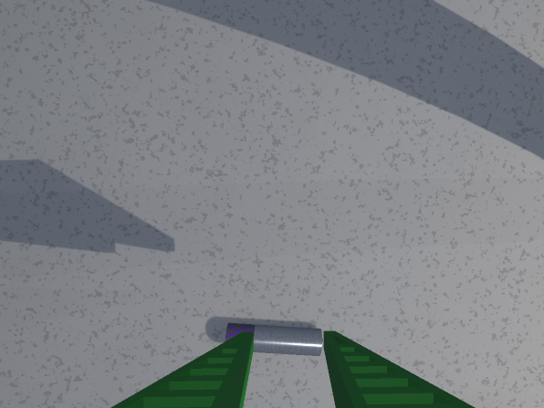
fingertips → the spot at pixel (368,215)	12.9 cm
fingers to the battery forward along the tool axis	8.4 cm
the spot at pixel (501,211) from gripper fingertips	19.6 cm
the battery L-R distance from jaws	left: 0.5 cm
